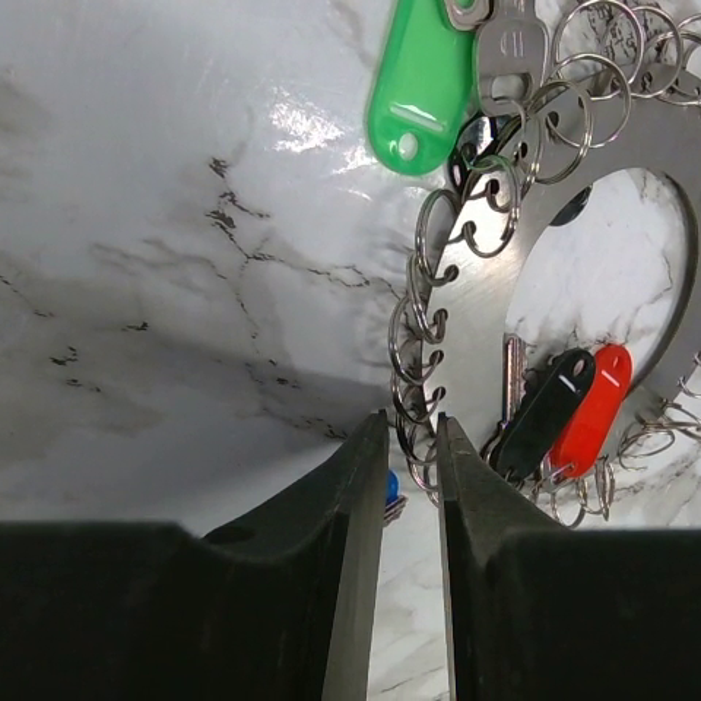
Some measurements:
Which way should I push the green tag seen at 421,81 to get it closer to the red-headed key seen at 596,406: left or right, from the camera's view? right
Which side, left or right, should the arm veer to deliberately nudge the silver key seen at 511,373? right
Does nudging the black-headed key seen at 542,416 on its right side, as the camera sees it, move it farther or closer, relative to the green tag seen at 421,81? closer
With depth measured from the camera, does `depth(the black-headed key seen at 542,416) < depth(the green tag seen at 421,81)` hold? no
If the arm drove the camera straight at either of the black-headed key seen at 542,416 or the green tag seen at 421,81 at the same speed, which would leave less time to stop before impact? the green tag
